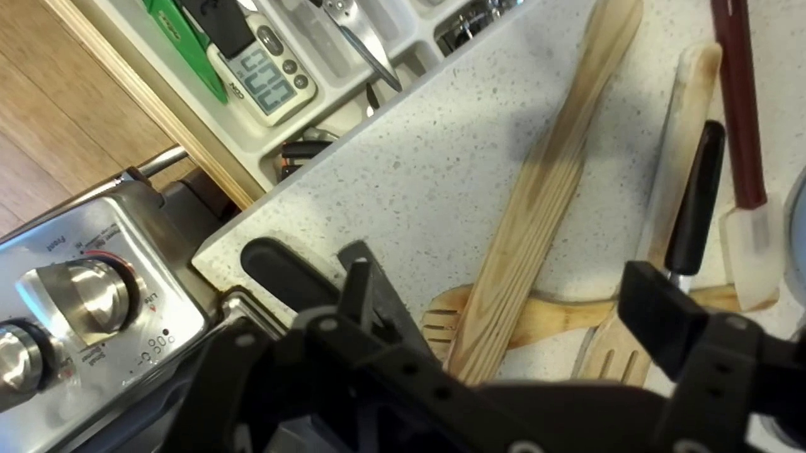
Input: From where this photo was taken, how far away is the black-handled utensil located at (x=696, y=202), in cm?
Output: ~33.0 cm
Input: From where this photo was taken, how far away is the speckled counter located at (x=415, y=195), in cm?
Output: ~31.0 cm
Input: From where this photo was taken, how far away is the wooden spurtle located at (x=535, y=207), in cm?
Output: ~31.7 cm
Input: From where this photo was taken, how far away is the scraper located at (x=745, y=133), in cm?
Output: ~32.3 cm
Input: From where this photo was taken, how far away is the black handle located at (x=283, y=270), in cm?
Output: ~29.5 cm
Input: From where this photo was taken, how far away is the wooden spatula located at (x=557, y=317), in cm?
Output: ~35.8 cm
